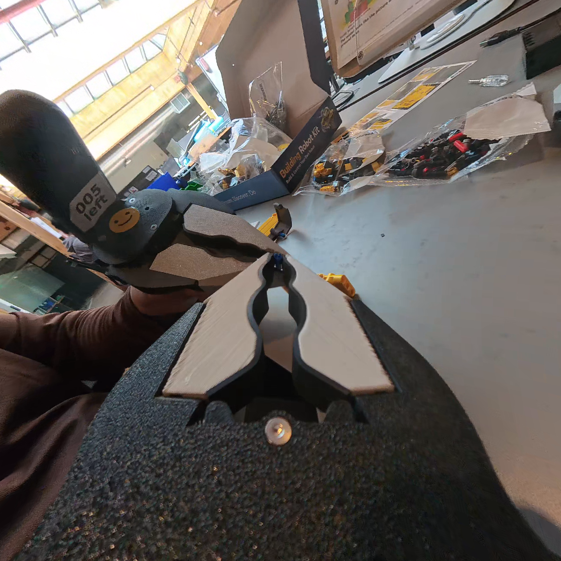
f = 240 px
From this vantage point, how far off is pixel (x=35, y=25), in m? 3.82
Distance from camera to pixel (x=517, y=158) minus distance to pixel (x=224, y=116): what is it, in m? -3.15
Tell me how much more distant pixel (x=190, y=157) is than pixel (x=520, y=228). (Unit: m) 3.39
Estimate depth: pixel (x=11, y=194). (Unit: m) 4.38
